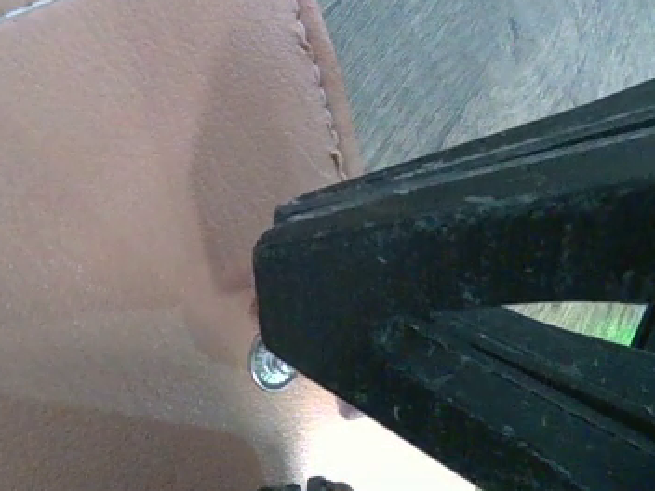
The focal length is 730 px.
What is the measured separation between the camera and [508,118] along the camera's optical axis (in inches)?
6.33

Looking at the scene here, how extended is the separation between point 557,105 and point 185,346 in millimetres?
123

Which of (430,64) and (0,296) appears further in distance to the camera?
(430,64)

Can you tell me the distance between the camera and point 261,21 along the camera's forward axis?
8.9 cm

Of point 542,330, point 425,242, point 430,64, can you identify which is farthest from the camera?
point 430,64

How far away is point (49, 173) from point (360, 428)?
0.058m

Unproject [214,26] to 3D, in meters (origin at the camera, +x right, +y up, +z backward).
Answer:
(-0.013, 0.026, -0.085)

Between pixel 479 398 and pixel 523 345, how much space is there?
0.039ft

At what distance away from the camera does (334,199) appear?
0.260 feet

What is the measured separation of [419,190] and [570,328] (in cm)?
12.9

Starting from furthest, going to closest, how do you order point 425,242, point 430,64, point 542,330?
point 430,64 → point 542,330 → point 425,242

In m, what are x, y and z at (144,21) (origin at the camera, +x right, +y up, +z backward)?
(-0.020, 0.025, -0.080)

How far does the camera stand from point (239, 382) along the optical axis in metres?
0.091

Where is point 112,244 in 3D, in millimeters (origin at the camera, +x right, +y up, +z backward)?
(-23, 0, -78)

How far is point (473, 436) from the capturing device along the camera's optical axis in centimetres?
7.3

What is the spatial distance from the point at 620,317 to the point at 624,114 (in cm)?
15.0

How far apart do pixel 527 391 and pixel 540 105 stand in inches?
4.23

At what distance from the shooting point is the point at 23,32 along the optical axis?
0.235 ft

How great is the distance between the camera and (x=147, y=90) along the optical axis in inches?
3.17

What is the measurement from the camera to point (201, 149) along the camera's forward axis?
0.085 m

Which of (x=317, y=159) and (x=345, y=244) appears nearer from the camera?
(x=345, y=244)

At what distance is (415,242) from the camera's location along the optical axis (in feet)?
0.216
